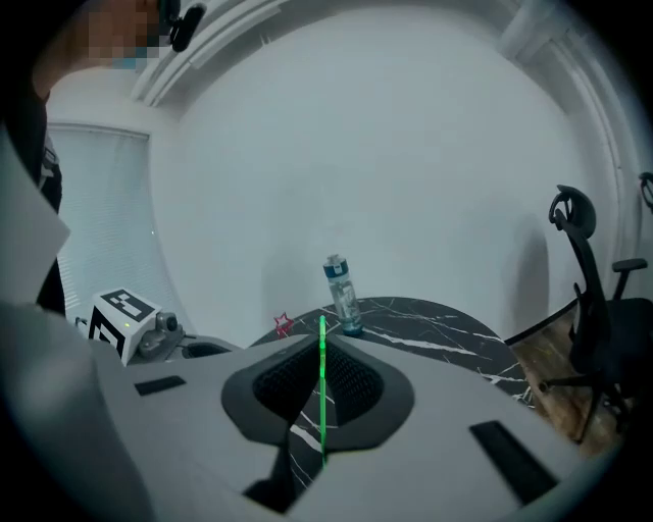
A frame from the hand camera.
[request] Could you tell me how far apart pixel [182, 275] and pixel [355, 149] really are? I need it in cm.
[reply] Approximately 151.5 centimeters.
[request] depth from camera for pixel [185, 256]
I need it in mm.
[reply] About 948 millimeters from the camera.
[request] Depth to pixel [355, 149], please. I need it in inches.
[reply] Roughly 24.5 inches.
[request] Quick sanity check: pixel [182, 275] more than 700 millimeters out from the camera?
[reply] Yes
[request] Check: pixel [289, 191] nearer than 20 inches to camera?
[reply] No
